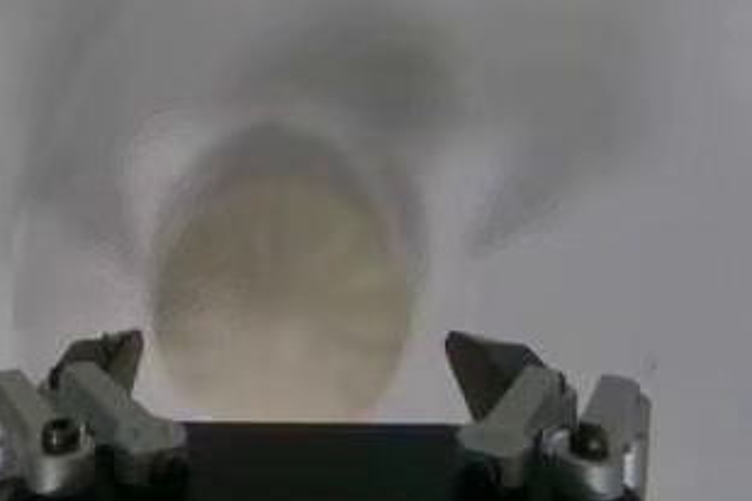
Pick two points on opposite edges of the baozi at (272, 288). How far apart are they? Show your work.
Physical size ≈ 7.8 cm
Opposite edges: (154, 288), (407, 288)
Size in the image = 407 - 154 = 253 px
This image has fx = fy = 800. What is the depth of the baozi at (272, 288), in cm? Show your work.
Depth = focal length × physical size / size in the image = 800 × 7.8 / 253 = 24.7 cm
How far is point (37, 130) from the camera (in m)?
0.263
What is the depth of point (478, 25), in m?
0.261
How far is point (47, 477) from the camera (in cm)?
14.1
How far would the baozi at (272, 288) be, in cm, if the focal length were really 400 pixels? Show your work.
Depth = focal length × physical size / size in the image = 400 × 7.8 / 253 = 12.3 cm
